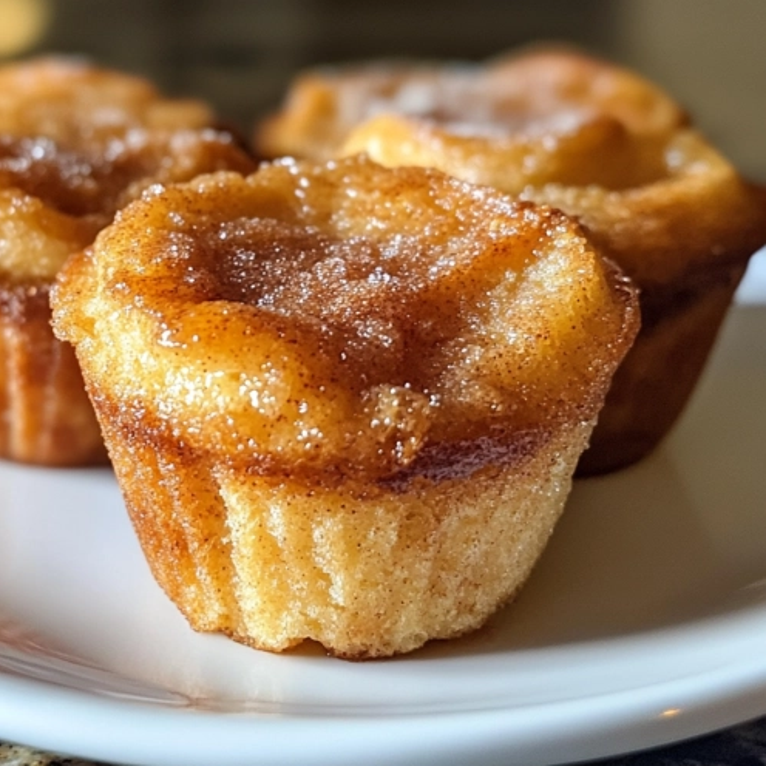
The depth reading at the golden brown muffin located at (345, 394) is 8.2 inches.
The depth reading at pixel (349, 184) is 9.7 inches.
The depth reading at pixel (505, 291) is 8.9 inches.
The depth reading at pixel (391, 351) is 8.4 inches.
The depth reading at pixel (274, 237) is 9.3 inches.
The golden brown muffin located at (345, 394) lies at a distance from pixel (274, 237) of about 1.4 inches.
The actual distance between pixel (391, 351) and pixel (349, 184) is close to 1.6 inches.
